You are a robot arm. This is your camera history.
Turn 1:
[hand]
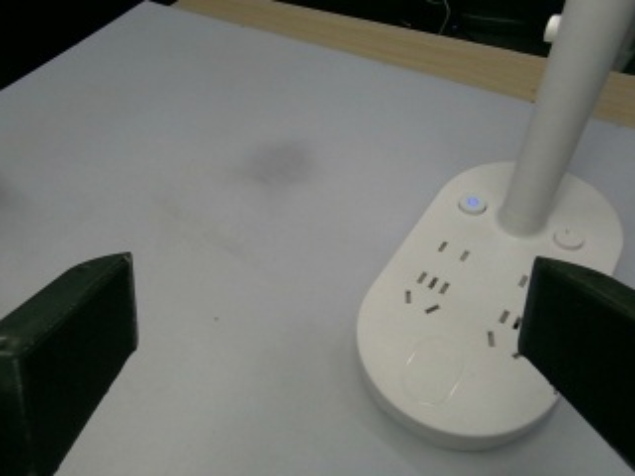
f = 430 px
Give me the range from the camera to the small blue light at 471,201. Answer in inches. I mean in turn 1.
10.4

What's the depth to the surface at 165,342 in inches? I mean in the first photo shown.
10.5

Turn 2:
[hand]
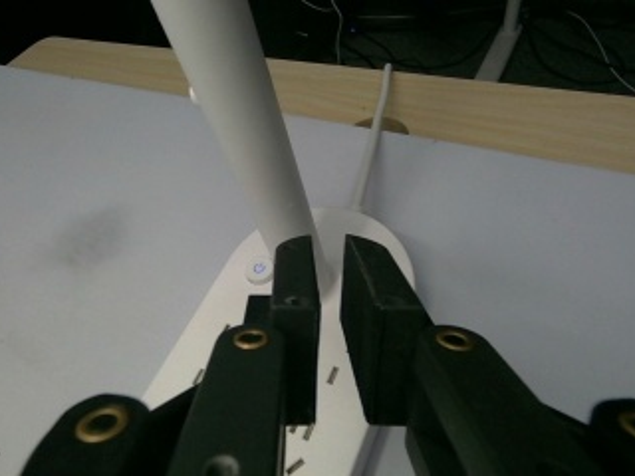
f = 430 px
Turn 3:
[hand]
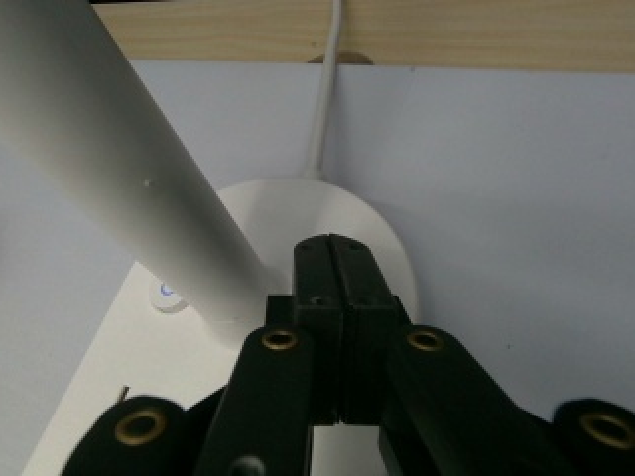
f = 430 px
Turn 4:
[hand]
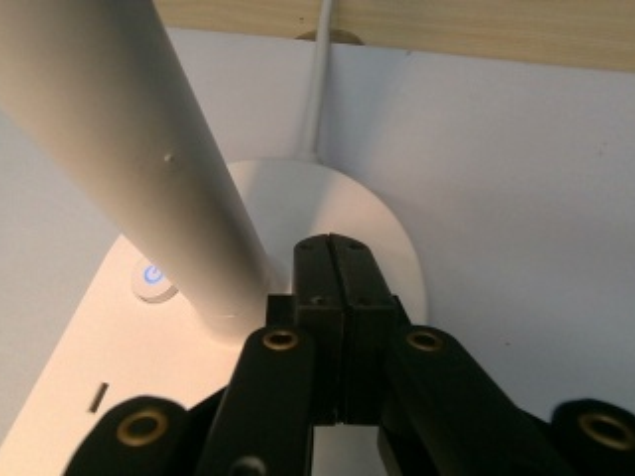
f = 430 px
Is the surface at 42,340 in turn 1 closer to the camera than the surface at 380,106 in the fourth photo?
yes

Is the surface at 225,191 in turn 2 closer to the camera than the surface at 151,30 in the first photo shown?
yes

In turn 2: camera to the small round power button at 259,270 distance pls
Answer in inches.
8.6

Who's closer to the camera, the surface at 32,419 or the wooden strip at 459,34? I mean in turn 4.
surface at 32,419

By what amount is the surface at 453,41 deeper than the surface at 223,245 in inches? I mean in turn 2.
43.6

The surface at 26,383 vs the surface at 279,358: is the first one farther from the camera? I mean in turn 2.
yes

